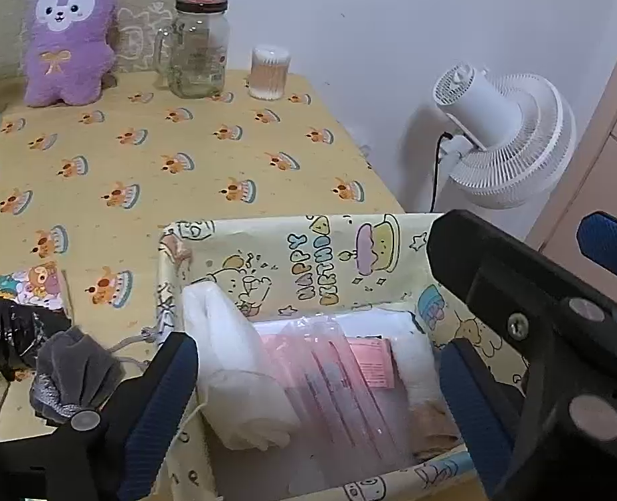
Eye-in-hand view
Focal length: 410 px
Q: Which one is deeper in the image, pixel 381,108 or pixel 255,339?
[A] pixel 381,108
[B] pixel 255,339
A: A
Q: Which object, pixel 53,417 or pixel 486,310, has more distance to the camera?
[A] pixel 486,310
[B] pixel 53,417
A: B
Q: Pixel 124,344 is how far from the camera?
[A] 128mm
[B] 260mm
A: B
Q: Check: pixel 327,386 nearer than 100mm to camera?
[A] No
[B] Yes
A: A
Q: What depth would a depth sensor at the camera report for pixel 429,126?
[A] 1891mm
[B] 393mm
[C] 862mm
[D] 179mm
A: C
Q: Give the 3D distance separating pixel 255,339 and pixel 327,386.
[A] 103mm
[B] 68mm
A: B
